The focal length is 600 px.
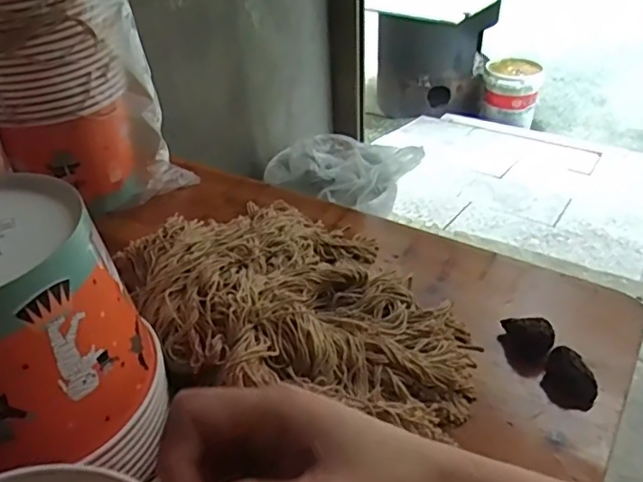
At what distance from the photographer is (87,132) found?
0.619 m

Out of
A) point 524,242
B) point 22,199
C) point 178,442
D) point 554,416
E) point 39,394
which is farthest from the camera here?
point 524,242

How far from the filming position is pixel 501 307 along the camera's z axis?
53.7 centimetres

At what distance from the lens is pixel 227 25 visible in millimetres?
1214

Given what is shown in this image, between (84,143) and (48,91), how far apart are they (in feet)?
0.218

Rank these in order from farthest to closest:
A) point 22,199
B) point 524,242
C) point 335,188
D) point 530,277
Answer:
1. point 524,242
2. point 335,188
3. point 530,277
4. point 22,199

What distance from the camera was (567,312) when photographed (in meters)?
0.547

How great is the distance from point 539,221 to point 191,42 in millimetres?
1311

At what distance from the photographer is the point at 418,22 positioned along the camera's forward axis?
2.780 metres

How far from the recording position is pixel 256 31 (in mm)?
1292

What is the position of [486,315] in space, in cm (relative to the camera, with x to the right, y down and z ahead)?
(14.7, 6.6, 53.1)

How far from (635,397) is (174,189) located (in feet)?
3.383

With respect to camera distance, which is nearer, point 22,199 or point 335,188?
point 22,199

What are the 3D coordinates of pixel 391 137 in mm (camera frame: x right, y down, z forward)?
(319, -472, 2718)

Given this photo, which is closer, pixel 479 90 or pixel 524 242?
pixel 524 242

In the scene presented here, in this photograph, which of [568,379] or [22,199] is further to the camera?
[568,379]

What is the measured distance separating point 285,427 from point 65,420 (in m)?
0.181

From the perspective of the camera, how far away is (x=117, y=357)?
374 millimetres

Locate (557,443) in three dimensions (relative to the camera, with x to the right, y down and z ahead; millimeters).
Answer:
(170, 146, 429)

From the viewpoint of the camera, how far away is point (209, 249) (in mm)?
518

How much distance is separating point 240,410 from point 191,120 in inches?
41.23

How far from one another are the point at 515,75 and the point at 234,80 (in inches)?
72.20

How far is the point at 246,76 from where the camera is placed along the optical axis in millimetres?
1312
